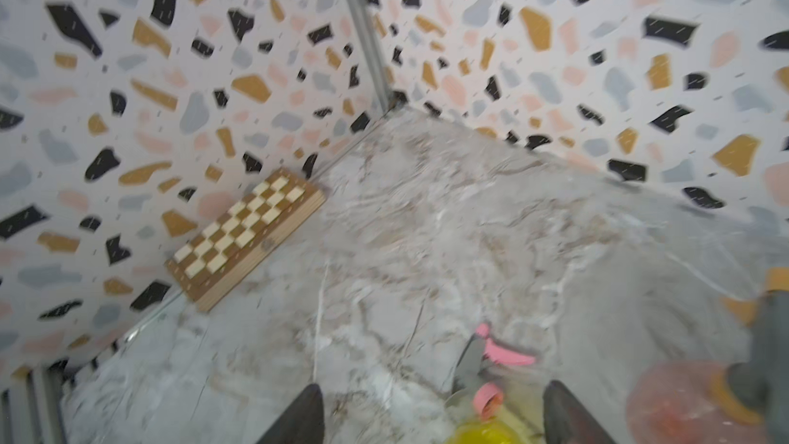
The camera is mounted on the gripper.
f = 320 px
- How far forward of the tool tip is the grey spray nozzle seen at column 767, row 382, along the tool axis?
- 0.062 m
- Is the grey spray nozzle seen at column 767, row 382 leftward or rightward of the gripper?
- right
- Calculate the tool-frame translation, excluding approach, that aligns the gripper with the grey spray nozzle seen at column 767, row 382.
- right by 0.185 m, then down by 0.071 m
